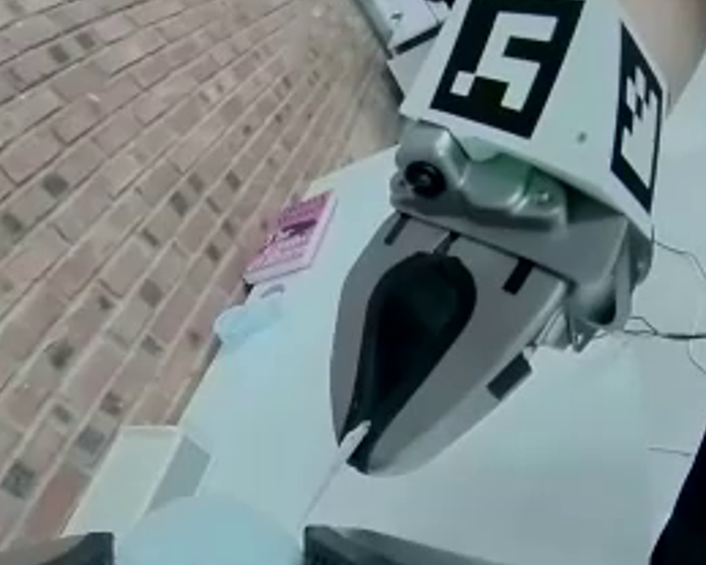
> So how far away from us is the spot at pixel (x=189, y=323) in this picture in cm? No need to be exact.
69 cm
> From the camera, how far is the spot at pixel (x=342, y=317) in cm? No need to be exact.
20 cm
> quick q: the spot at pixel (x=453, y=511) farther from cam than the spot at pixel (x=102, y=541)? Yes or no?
yes
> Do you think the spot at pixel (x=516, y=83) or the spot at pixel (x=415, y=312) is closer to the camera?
the spot at pixel (x=516, y=83)
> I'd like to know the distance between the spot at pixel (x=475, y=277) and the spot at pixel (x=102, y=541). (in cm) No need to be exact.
15 cm
